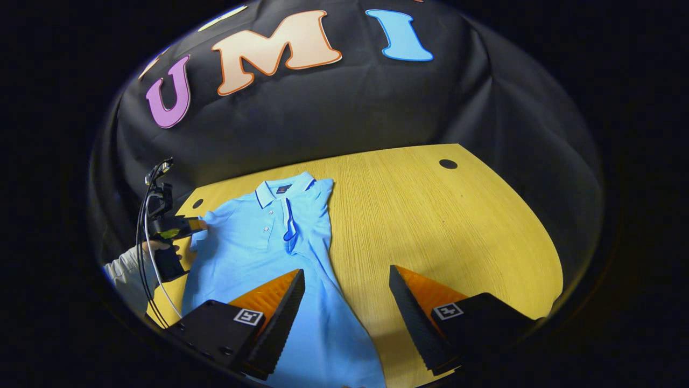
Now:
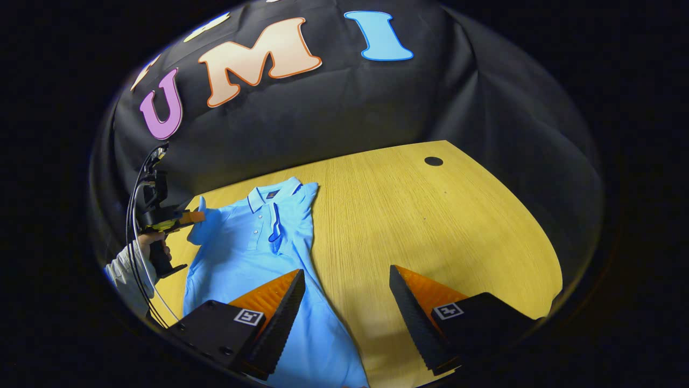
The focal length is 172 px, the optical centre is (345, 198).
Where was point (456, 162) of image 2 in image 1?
[469, 166]
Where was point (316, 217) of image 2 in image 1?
[333, 215]
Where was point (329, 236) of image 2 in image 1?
[346, 236]
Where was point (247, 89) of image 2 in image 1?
[261, 79]
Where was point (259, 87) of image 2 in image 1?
[275, 77]
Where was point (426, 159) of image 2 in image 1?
[441, 162]
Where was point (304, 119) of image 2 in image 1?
[320, 114]
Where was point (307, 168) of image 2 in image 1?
[319, 164]
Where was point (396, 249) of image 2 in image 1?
[417, 252]
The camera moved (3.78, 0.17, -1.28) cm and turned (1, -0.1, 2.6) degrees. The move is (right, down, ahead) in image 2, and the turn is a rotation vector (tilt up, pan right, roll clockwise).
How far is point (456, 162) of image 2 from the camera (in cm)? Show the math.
In image 1: (469, 166)
Lens distortion: too large to triangulate
Depth by eye ≈ 42.2 cm
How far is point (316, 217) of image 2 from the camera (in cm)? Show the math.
In image 1: (333, 215)
Lens distortion: small
Corrected for the turn = (333, 215) rotated by (-1, 0.1, -2.6) degrees = (334, 219)
Parallax in x = 334 - 316 = 18 px
Pixels from centre = 334 - 345 = -11 px
Depth = (focal length × move right - pixels from centre × move ahead) / parallax = (172 × 3.78 - (-11) × (-1.28)) / 18 = (650.16 - 14.08) / 18 = 636.08 / 18 = 35.3 cm
